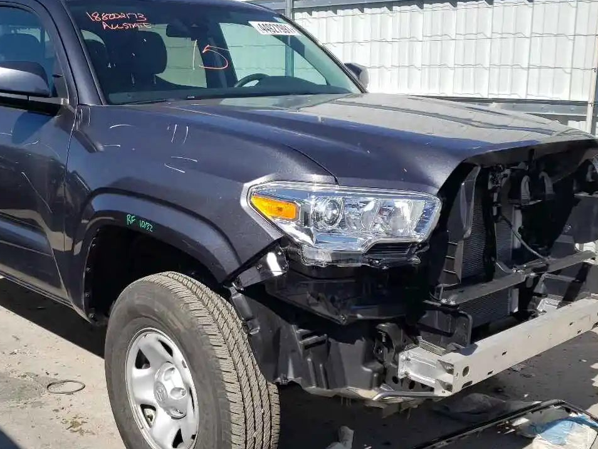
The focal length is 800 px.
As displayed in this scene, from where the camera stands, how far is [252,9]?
459 centimetres

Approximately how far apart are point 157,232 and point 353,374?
0.90m

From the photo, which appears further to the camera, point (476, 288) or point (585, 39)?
point (585, 39)

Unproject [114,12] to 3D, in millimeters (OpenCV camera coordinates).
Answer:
(-895, -1024, 3850)

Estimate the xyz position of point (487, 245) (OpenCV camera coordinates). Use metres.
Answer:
(0.70, 0.08, 3.02)

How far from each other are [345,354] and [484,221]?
2.46ft

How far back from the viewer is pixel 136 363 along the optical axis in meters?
3.26

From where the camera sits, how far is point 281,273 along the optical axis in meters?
2.58

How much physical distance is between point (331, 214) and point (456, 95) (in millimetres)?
5090

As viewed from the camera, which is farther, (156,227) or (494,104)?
(494,104)

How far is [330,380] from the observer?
2.71m

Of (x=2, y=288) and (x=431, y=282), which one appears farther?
(x=2, y=288)

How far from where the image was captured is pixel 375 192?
2615 millimetres

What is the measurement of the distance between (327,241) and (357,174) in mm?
261

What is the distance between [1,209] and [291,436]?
183 cm

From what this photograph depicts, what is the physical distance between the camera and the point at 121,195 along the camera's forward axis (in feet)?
10.3

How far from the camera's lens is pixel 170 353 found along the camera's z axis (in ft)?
10.1

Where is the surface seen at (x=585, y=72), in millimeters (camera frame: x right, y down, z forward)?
(2281, -1208, 6553)

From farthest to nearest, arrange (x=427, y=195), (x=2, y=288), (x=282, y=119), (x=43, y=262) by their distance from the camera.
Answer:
1. (x=2, y=288)
2. (x=43, y=262)
3. (x=282, y=119)
4. (x=427, y=195)

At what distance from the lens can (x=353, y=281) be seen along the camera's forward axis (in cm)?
258

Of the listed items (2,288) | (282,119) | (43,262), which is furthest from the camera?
(2,288)

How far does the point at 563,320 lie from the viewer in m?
3.13

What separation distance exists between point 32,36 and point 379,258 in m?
2.31
